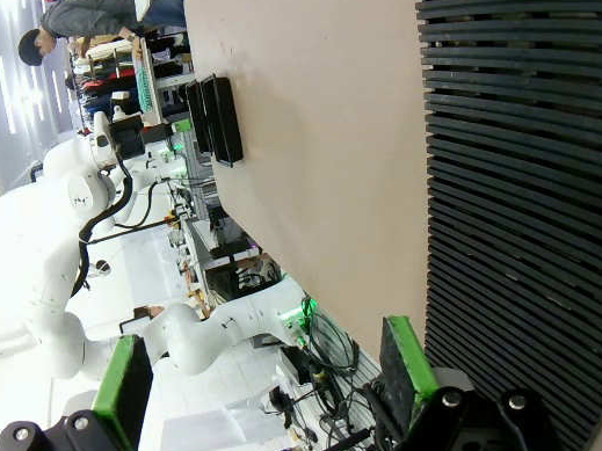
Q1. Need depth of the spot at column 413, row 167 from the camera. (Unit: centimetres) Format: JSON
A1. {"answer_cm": 35.0}

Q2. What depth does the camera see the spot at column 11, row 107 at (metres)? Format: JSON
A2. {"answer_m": 3.985}

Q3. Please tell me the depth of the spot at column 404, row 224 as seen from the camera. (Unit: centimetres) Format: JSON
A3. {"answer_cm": 38.7}

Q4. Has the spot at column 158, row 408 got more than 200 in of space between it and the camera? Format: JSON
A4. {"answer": false}

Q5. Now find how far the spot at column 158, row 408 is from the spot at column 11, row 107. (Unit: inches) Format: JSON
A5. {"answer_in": 149.8}

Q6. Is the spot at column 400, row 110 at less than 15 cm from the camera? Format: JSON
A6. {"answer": false}

